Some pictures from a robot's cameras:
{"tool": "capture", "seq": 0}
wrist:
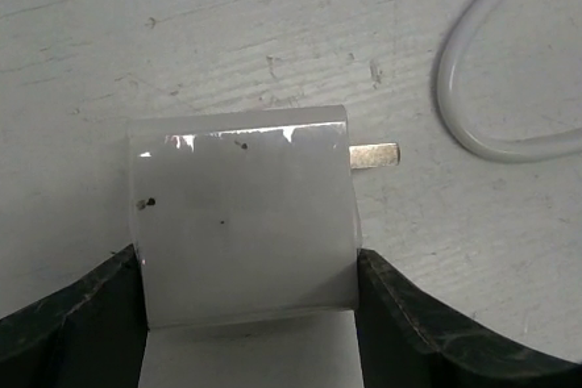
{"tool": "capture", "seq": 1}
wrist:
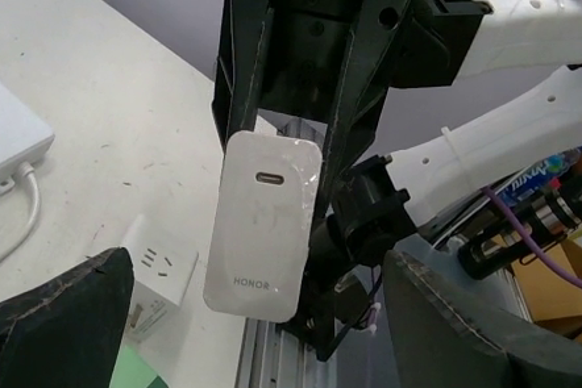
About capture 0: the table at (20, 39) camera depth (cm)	15
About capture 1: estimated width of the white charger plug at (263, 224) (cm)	3
